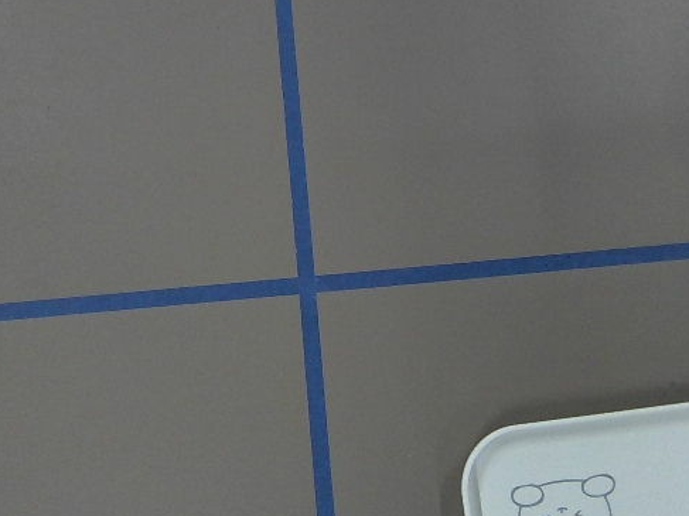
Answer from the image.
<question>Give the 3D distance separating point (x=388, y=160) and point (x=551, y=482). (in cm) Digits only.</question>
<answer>20.9</answer>
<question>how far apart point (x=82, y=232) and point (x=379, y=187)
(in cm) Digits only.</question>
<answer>17.6</answer>
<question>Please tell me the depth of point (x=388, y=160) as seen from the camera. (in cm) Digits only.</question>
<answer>39.5</answer>
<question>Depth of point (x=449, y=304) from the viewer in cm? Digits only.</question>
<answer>38.5</answer>
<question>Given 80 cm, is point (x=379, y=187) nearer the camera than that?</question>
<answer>yes</answer>
